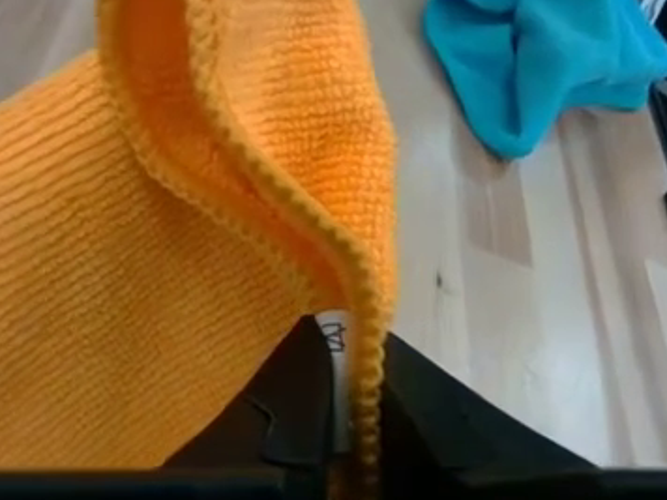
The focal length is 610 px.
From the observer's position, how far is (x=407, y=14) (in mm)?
330

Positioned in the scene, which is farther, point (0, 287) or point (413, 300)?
point (413, 300)

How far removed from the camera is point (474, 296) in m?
0.26

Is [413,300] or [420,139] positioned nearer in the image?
[413,300]

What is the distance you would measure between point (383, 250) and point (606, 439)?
201 mm

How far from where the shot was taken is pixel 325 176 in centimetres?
11.0

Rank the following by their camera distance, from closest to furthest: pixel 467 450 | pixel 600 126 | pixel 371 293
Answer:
pixel 467 450, pixel 371 293, pixel 600 126

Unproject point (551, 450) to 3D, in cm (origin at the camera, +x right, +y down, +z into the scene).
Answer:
(2.2, 2.1, 6.4)

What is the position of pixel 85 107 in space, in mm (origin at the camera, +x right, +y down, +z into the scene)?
(-50, -28, 117)

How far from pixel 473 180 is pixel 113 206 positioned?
8.11 inches

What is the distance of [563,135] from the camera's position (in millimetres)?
359

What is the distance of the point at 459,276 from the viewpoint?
0.26 meters

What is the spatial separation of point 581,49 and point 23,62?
10.63 inches

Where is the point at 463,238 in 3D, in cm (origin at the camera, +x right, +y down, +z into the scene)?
(5.6, -0.5, 27.0)

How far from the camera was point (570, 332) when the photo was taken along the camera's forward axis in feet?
0.92

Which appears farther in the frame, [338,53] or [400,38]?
[400,38]

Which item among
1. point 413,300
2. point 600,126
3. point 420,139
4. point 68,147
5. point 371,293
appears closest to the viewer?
point 371,293

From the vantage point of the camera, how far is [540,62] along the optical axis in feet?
1.05

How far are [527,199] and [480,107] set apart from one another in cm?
5.2

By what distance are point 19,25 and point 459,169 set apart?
7.68 inches

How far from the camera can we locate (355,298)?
3.84 inches

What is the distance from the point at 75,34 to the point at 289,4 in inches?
5.38

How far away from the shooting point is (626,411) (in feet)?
0.91
